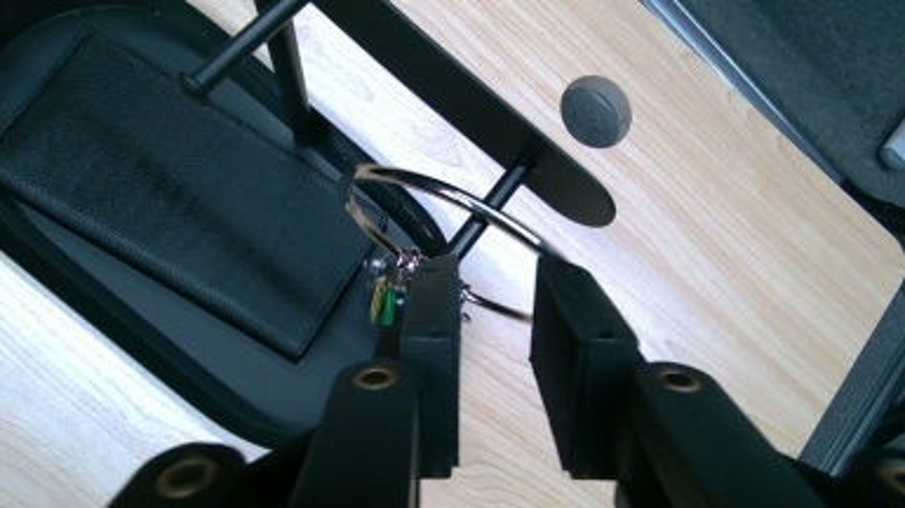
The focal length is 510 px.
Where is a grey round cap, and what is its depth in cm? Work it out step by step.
Location: (593, 111)
Edges: (595, 76), (595, 146)
Apparent size = 146 - 76 = 70 px
Real size ≈ 4.8 cm
Distance from the camera = focal length · real size / apparent size = 510 · 4.8 / 70 = 35.0 cm
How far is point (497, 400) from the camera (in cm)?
30.8
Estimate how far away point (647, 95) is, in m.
0.346
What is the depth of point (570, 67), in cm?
33.6
